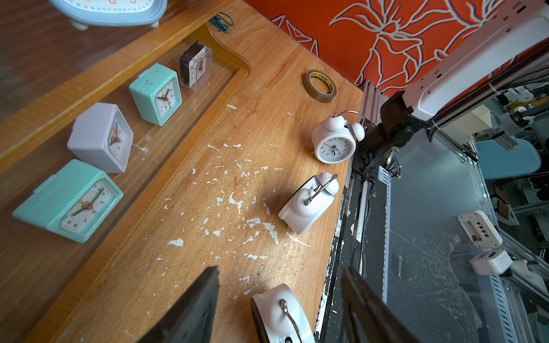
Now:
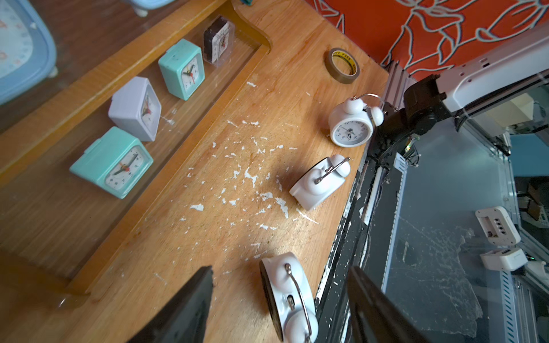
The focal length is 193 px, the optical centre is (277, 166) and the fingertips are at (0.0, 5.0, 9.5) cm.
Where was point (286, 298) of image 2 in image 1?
[283, 341]
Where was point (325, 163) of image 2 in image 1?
[313, 182]
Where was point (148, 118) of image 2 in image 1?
[118, 147]
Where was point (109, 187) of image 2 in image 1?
[66, 231]
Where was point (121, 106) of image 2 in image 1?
[84, 136]
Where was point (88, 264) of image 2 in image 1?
[36, 330]
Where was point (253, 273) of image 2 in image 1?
[243, 313]
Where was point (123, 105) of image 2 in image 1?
[86, 135]
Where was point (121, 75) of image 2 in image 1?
[79, 101]
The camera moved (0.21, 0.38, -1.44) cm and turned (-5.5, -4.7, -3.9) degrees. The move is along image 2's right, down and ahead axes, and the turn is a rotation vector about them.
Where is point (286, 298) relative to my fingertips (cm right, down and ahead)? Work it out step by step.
In image 1: (283, 341)
Lens distortion: small
With the camera's turn undone = (283, 341) rotated by (5.5, 4.7, 3.9) degrees = (287, 311)
Parallax in y = 311 - 298 = 13 px
Pixels from centre = 311 - 166 = 145 px
Depth = (focal length * move down - pixels from centre * move ahead) / parallax = (193 * 0.38 - 145 * (-1.44)) / 13 = (73.34 - (-208.8)) / 13 = 282.14 / 13 = 21.7 cm
Right of the camera ~ 1.0 cm
Down from the camera ~ 14.0 cm
Offset = (right, down, depth) - fingertips = (1.0, 14.0, 21.7) - (0.0, 5.0, 9.5) = (1.0, 9.0, 12.2) cm
Between the fingers? no
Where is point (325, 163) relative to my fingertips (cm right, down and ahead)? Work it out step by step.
In image 1: (313, 182)
Lens distortion: small
With the camera's turn undone = (313, 182) rotated by (5.5, 4.7, 3.9) degrees = (329, 167)
Parallax in x = 329 - 325 = 4 px, too small to triangulate
Depth by eye ~ 29.2 cm
Right of the camera = (x - centre x) * depth / focal length = (325 - 277) * 29.2 / 193 = 7.3 cm
Down from the camera = (y - centre y) * depth / focal length = (163 - 166) * 29.2 / 193 = -0.5 cm
Offset = (right, down, depth) - fingertips = (7.3, -0.5, 29.2) - (0.0, 5.0, 9.5) = (7.3, -5.5, 19.7) cm
Between the fingers? no
